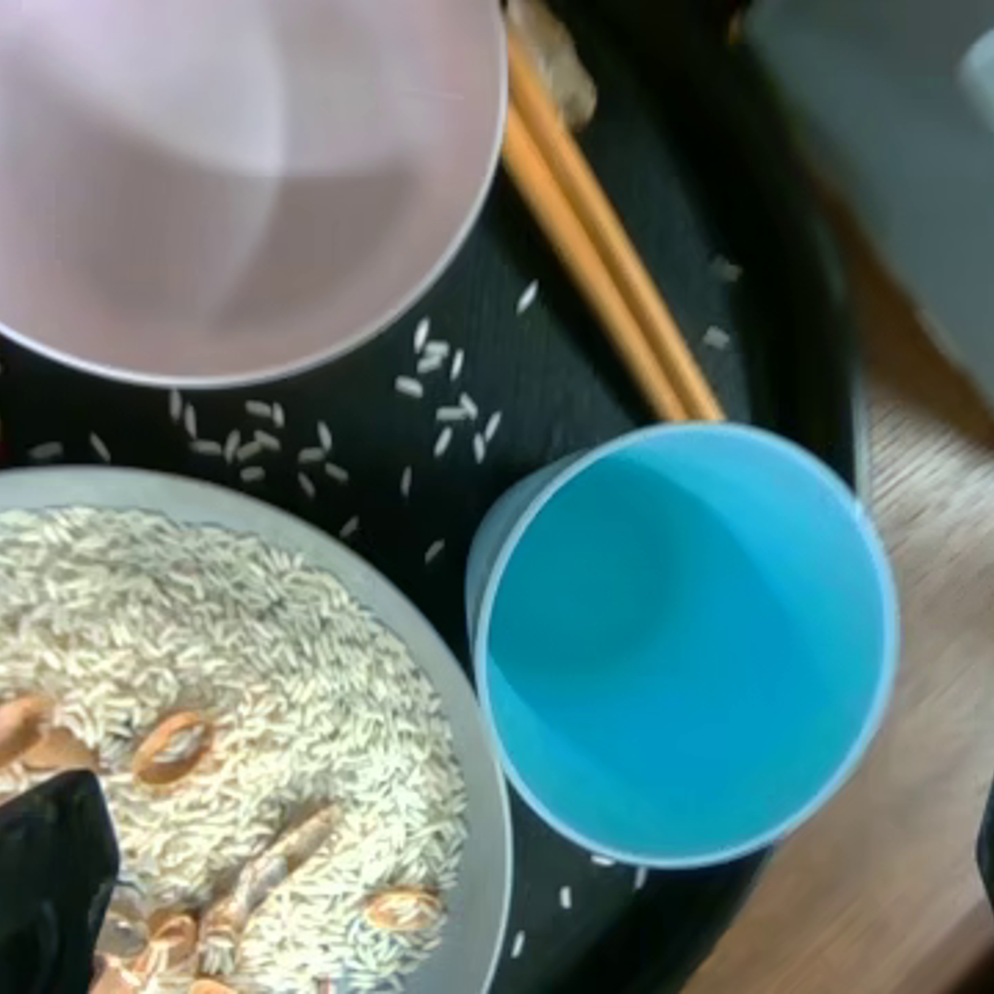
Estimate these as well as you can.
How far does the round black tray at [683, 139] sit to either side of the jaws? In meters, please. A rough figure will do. 0.03 right
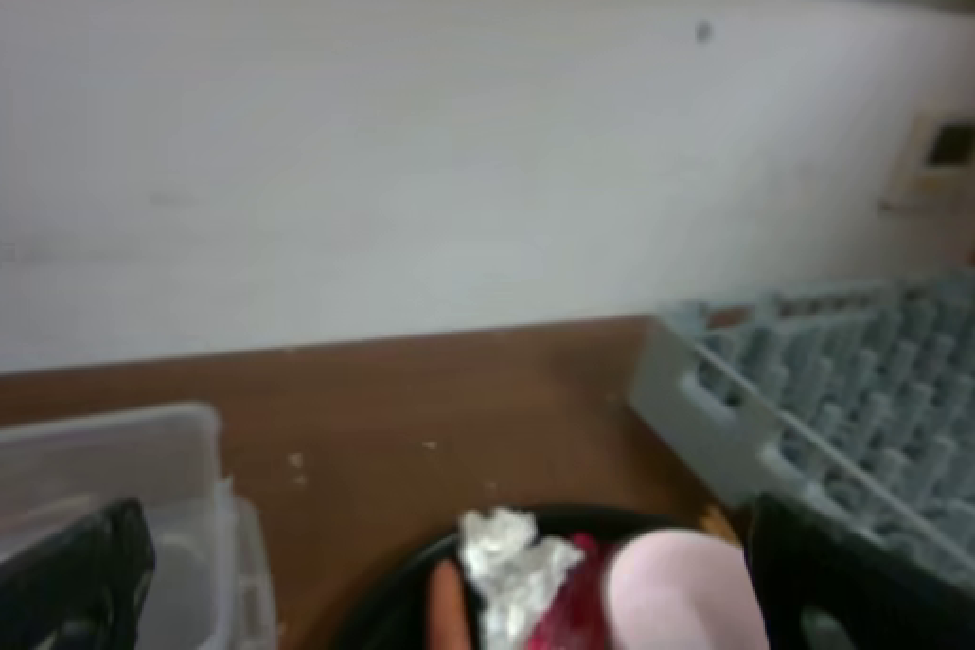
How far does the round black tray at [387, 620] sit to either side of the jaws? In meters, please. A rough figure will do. 0.04 left
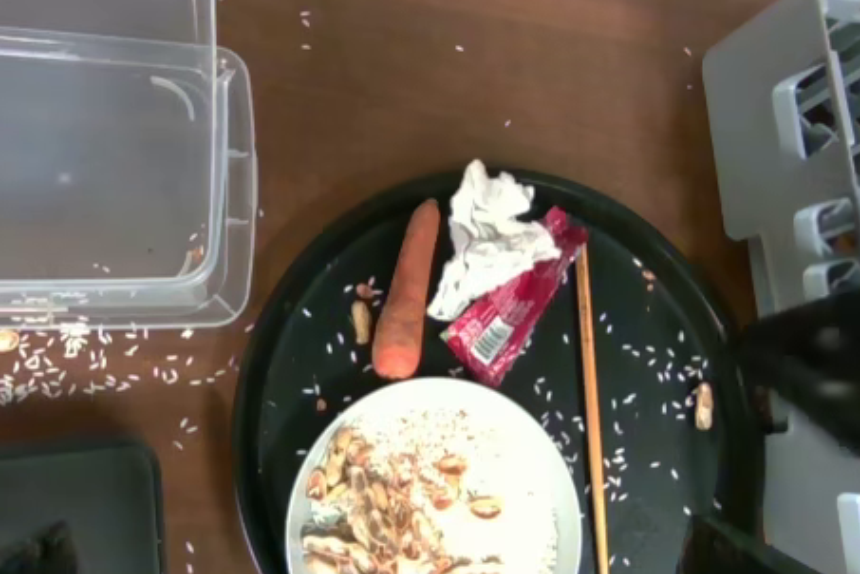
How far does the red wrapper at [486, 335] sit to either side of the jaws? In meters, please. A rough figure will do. 0.07 right
